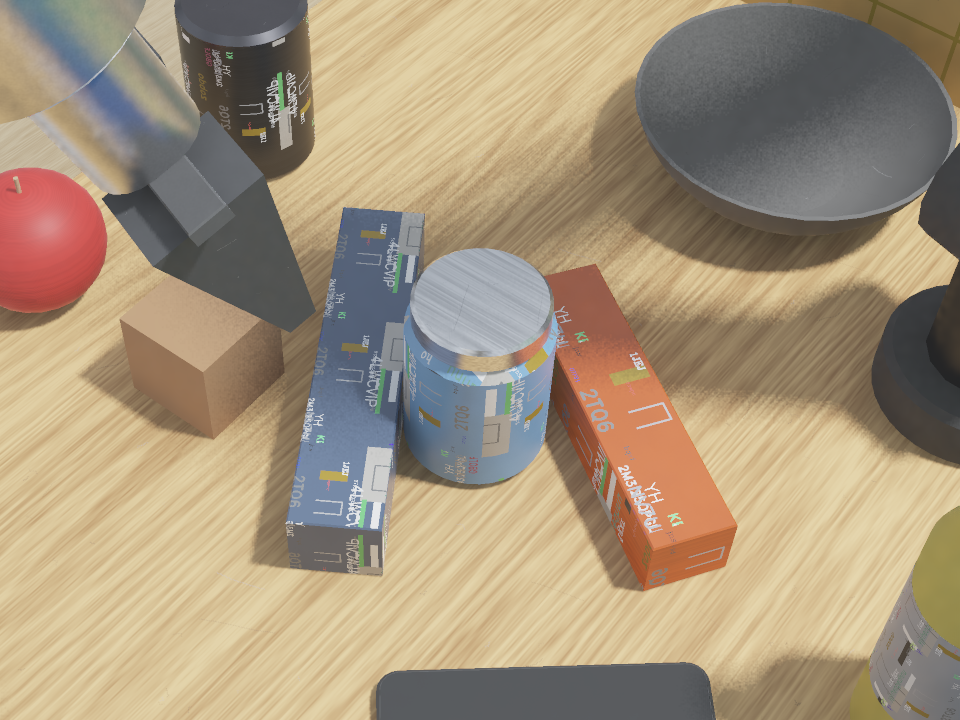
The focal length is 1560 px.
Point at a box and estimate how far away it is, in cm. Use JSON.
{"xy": [356, 398], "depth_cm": 78.4}
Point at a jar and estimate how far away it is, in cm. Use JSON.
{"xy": [478, 365], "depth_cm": 72.7}
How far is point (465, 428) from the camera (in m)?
0.76
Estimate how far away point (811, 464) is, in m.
0.82
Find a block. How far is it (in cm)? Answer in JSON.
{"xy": [200, 354], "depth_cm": 77.9}
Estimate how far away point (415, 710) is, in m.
0.71
